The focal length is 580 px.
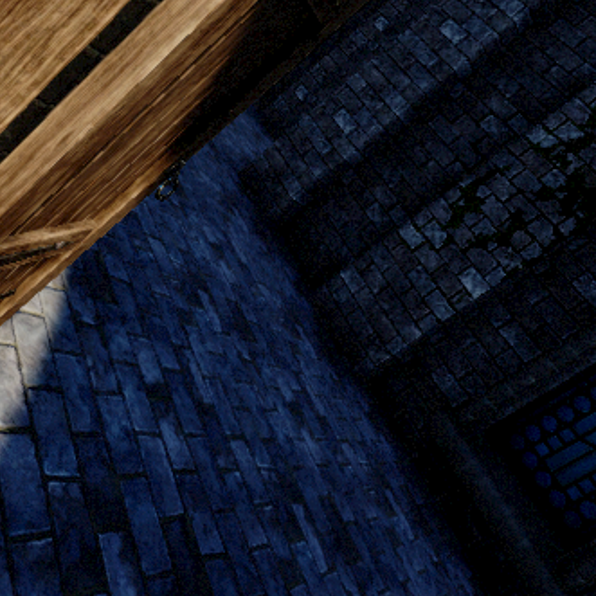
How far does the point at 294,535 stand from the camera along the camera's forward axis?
3.38 metres

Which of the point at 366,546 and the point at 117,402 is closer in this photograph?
the point at 117,402

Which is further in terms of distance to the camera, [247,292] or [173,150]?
[247,292]

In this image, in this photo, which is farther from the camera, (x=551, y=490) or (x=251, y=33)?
(x=551, y=490)

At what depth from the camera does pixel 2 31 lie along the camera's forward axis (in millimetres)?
965

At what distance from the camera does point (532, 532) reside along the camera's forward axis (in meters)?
5.25

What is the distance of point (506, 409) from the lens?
5.50 m

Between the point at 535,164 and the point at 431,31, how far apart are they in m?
1.98

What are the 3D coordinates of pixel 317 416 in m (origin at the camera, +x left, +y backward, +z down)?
(-0.11, -4.61, 0.84)

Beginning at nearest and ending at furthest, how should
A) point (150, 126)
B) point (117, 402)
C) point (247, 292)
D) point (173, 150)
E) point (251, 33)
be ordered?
1. point (251, 33)
2. point (150, 126)
3. point (173, 150)
4. point (117, 402)
5. point (247, 292)

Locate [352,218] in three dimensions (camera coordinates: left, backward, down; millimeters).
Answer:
(-580, -6563, -934)

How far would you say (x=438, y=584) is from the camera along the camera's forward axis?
464 centimetres

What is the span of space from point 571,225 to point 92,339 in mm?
4251

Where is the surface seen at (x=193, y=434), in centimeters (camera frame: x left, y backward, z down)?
(56, -310, 67)

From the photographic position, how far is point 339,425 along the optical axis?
4862 mm

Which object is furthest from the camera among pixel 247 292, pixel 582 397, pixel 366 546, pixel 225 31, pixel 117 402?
pixel 582 397

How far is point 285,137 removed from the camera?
6.84m

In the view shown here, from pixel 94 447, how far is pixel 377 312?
3868 mm

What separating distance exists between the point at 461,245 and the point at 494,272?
38 centimetres

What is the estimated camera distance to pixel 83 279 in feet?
9.92

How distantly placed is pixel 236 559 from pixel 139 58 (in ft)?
7.87

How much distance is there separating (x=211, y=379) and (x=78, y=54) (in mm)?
2593

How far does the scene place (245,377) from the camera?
157 inches
